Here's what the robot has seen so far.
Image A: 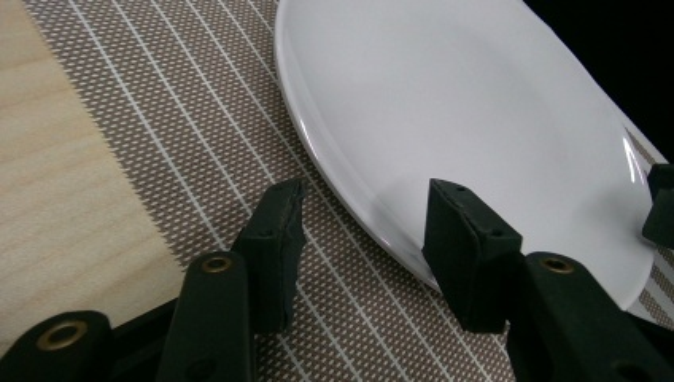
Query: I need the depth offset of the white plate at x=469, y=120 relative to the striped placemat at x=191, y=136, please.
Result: The distance from the camera to the white plate at x=469, y=120 exceeds that to the striped placemat at x=191, y=136 by 5.4 cm.
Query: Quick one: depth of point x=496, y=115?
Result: From the viewpoint of this photo, point x=496, y=115 is 17.8 cm away.
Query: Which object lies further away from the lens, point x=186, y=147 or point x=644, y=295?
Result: Of the pair point x=186, y=147 and point x=644, y=295, the one farther out is point x=644, y=295.
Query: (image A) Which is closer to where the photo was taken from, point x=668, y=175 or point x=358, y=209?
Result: From the camera's viewpoint, the closer of point x=668, y=175 and point x=358, y=209 is point x=358, y=209.
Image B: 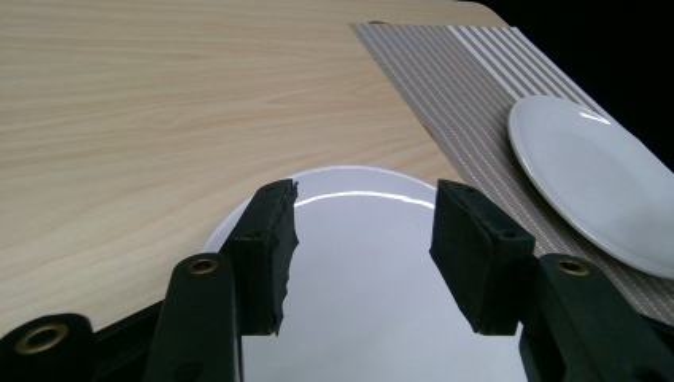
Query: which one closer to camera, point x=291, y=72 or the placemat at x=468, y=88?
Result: Comparing point x=291, y=72 and the placemat at x=468, y=88, the smaller distance from the camera belongs to point x=291, y=72.
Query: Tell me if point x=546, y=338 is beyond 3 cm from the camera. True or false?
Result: True.
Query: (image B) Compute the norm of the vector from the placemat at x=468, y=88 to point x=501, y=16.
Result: The segment joining the placemat at x=468, y=88 and point x=501, y=16 has a length of 28.7 cm.
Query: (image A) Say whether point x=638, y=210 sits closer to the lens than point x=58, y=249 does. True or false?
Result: False.
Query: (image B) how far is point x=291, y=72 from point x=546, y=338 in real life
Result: Going straight from point x=546, y=338 to point x=291, y=72 covers 27.1 cm.
